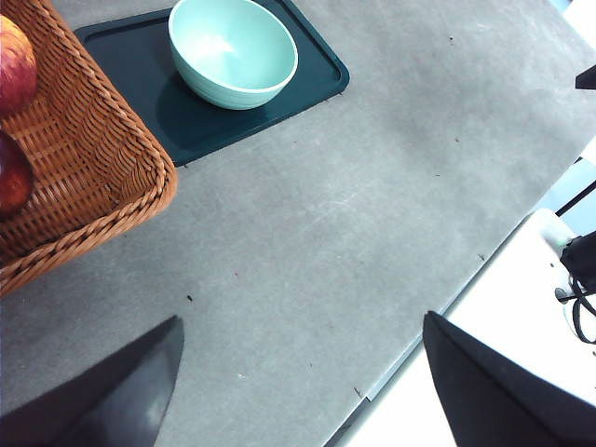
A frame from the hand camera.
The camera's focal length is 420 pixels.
Q: If the arm jogs its gripper a bit to the left in the camera image, does that move it toward or away from the red apple seen at column 17, row 60?
A: Toward
Q: Would the wicker basket seen at column 104, row 172 appear on the left or right if this photo were shown unmirrored?
A: Left
